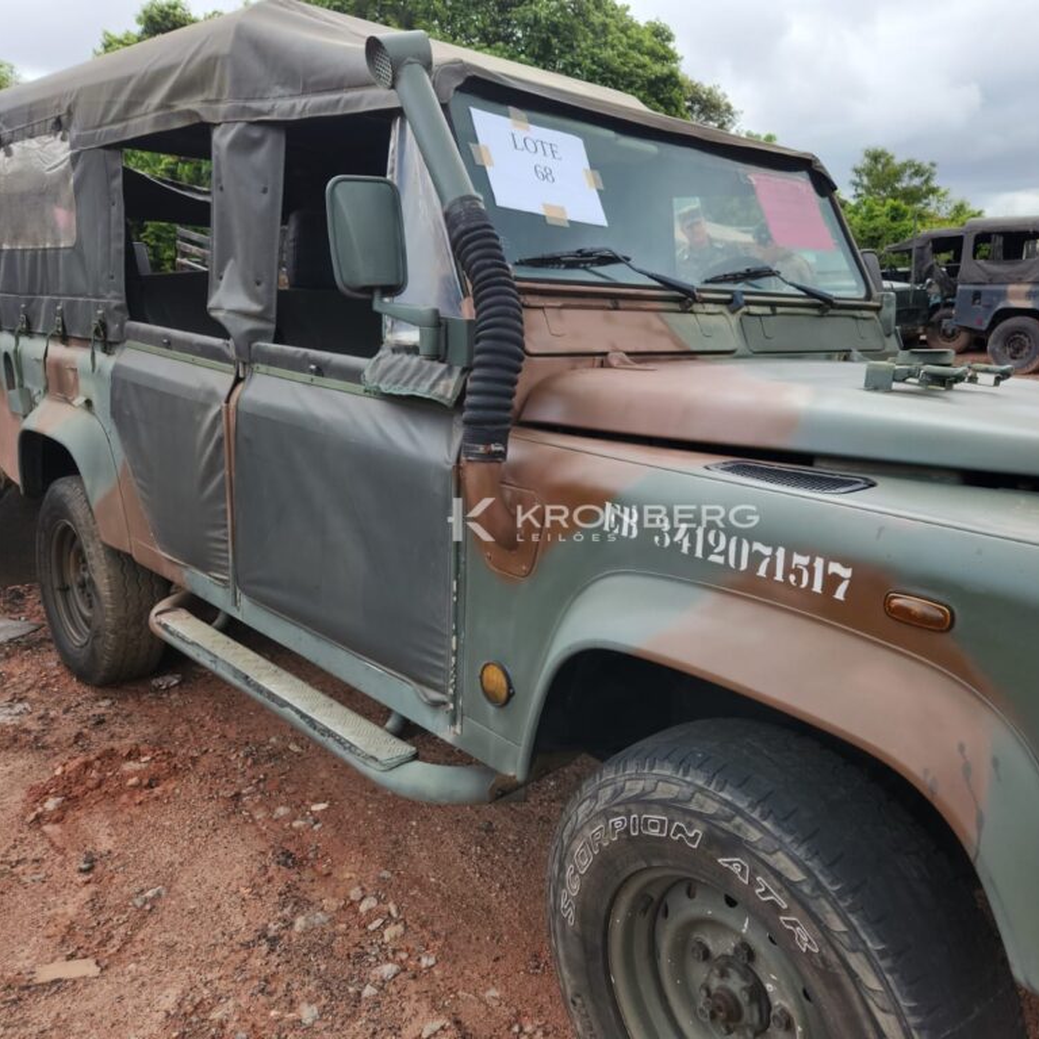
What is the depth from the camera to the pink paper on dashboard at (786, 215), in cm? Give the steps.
Edges: (749, 173), (834, 247)
Real size parallel to the image plane ≈ 36.7 cm
Size in pixels = sqrt((834 - 749)^2 + (247 - 173)^2) = 113 px
Focal length ≈ 960 px
Depth = focal length * real size / size in pixels = 960 * 36.7 / 113 = 311.8 cm
